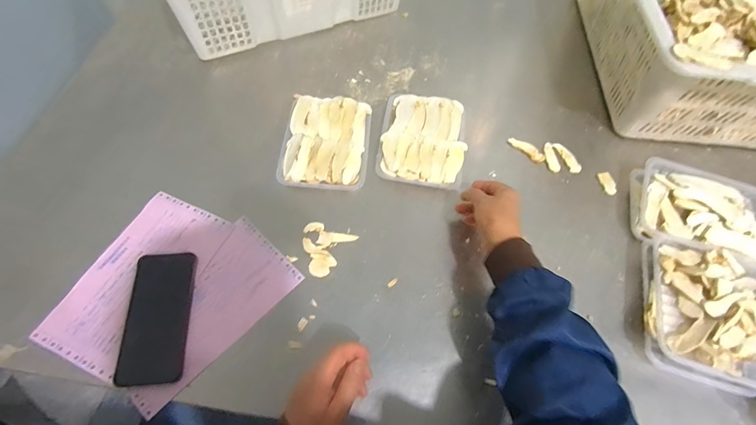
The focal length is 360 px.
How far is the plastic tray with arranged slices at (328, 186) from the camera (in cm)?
59.7
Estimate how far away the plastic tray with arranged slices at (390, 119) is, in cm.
61.4
